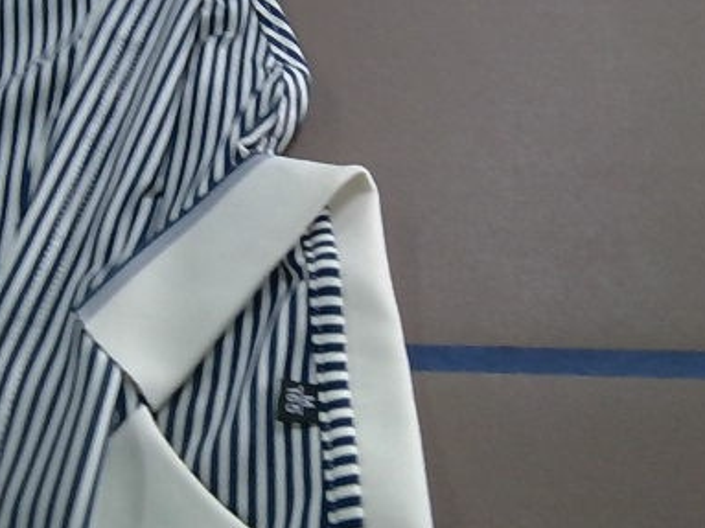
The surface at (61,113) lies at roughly 327mm from the camera.
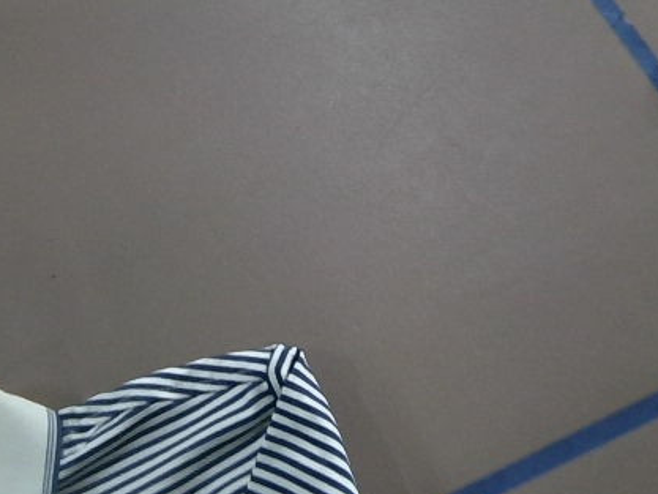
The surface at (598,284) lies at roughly 343mm from the camera.
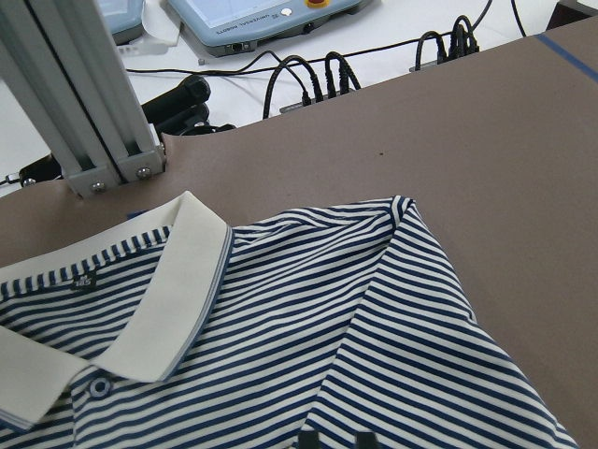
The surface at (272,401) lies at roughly 228mm from the camera.
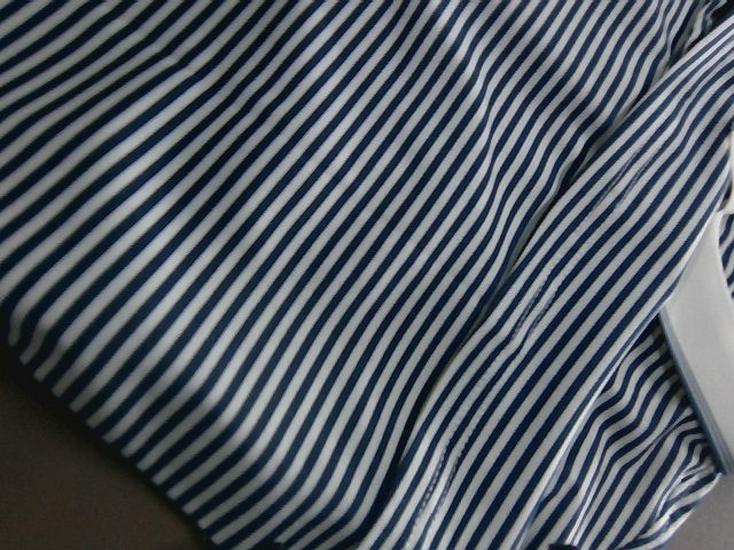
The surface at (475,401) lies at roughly 196mm from the camera.
